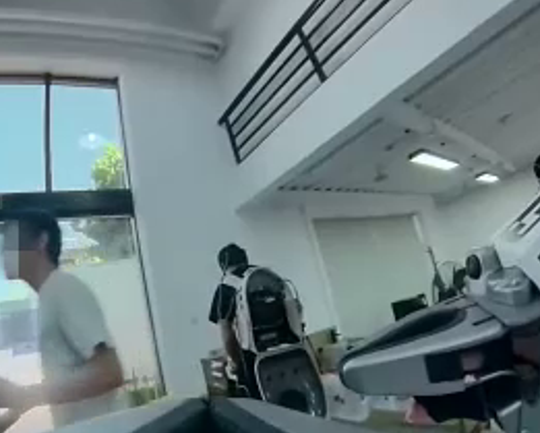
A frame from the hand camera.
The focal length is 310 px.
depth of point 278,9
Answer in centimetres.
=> ~423.3 centimetres
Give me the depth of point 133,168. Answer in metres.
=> ~4.114 metres
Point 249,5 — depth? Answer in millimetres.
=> ~4735 millimetres
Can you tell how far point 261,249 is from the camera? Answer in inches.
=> ~189.9 inches
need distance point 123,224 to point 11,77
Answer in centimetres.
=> ~305.1 centimetres
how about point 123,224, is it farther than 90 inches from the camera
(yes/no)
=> Yes
